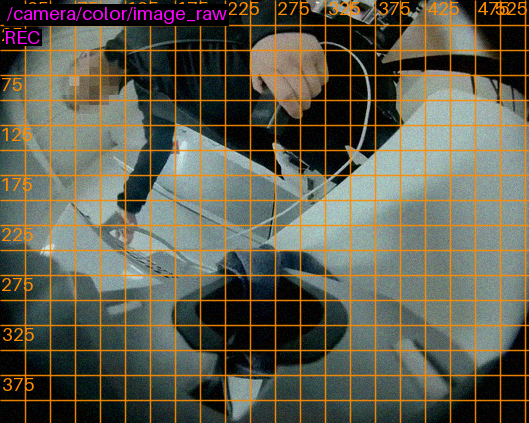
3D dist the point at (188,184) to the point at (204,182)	7.3 centimetres
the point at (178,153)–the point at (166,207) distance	31.9 centimetres
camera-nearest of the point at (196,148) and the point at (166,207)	The point at (166,207)
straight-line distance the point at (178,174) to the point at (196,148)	29.3 centimetres
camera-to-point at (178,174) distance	48.6 centimetres
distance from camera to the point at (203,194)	49.4 centimetres
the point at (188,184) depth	48.5 centimetres
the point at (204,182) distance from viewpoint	53.7 centimetres
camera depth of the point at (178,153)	56.8 centimetres
